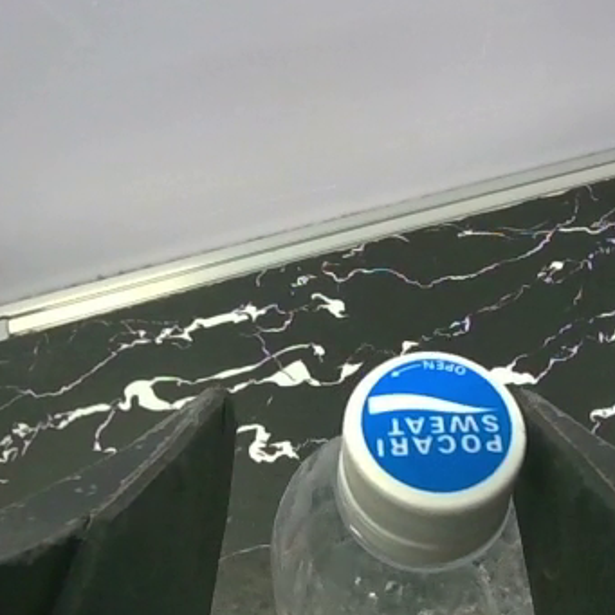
Prompt: Suppose the photo is turned upside down. Does the white cap at (x=433, y=431) end up nearer the bottom than the bottle at (x=397, y=563)?
(a) no (b) yes
Response: (b)

Prompt: Suppose the white cap at (x=433, y=431) gets nudged to the right in the picture; would it end up more centred?
(a) yes (b) no
Response: (b)

